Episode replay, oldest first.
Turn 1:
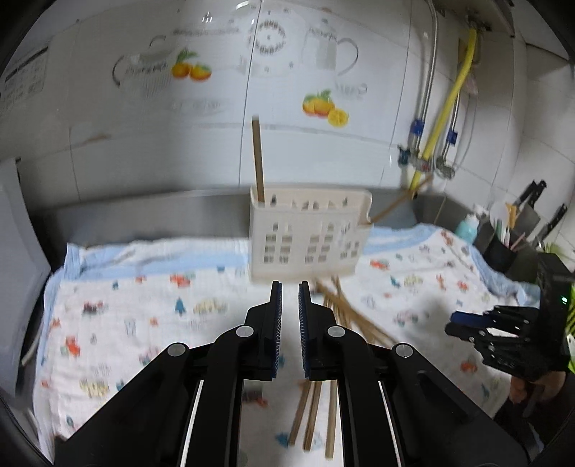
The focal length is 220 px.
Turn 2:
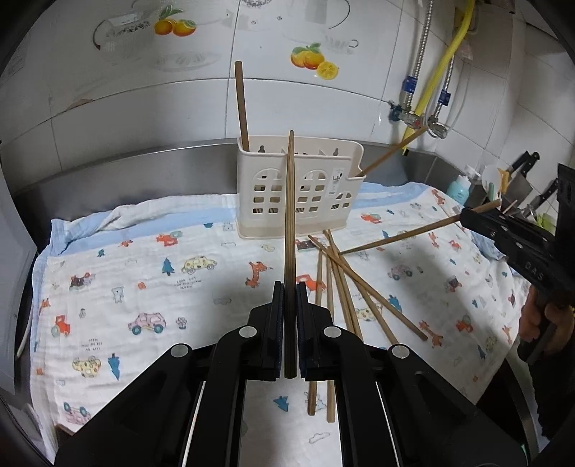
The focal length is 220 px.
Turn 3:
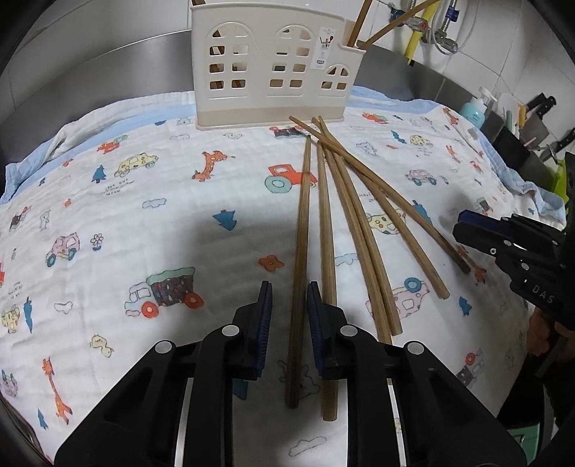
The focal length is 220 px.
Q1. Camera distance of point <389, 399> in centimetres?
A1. 4.4 centimeters

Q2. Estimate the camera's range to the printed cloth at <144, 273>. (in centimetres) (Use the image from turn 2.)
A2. 25.6 centimeters

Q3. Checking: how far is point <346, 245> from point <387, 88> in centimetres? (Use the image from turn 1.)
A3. 34.8 centimeters

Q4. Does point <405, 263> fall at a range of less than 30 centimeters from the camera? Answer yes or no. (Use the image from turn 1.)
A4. No

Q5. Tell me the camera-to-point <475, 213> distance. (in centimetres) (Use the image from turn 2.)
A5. 15.4 centimeters

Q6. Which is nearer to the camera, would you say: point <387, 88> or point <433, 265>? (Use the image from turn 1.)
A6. Point <387, 88>

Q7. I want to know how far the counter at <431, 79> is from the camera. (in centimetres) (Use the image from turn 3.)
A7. 39.2 centimeters

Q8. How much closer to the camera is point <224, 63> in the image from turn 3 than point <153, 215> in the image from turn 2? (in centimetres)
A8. 16.2 centimeters

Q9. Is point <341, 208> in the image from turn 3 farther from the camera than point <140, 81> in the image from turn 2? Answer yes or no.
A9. No

